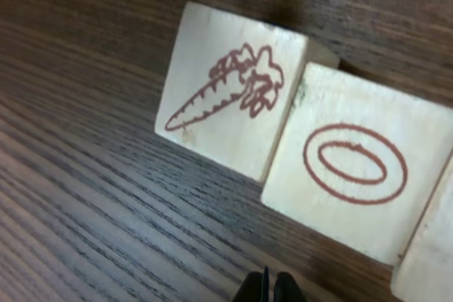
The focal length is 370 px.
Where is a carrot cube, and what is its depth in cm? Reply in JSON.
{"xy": [231, 90], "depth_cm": 7.5}
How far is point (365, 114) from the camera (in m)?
0.066
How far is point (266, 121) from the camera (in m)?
0.073
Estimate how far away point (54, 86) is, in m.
0.138
